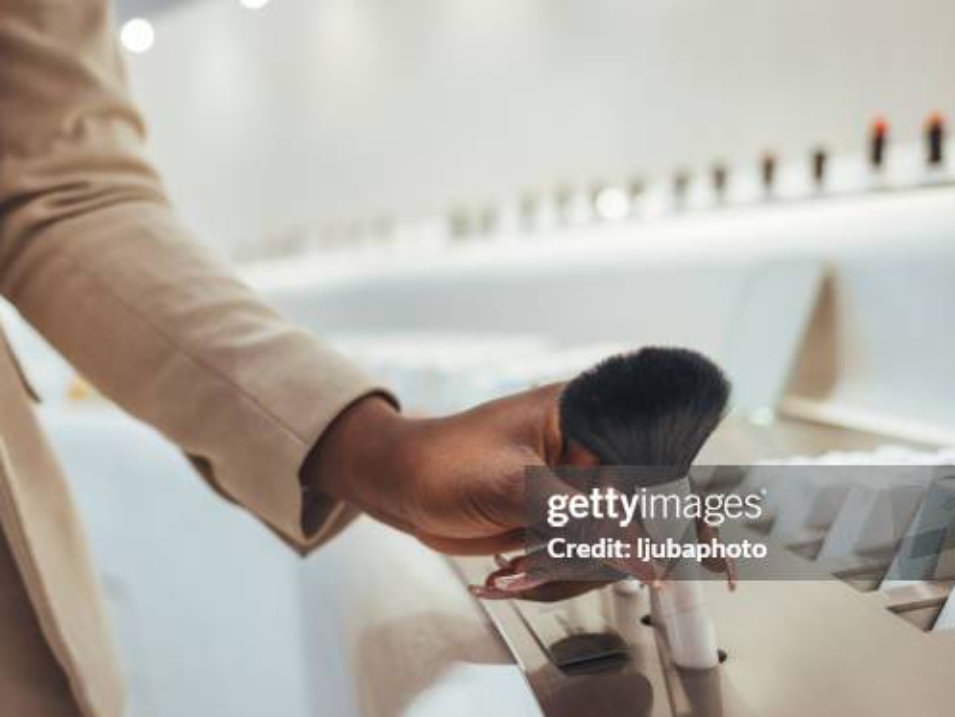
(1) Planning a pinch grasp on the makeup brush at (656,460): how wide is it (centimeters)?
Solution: Looks like 4.9 centimeters.
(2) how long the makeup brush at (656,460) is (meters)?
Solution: It measures roughly 0.140 meters.
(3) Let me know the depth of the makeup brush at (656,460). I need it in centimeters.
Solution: Roughly 70.3 centimeters.
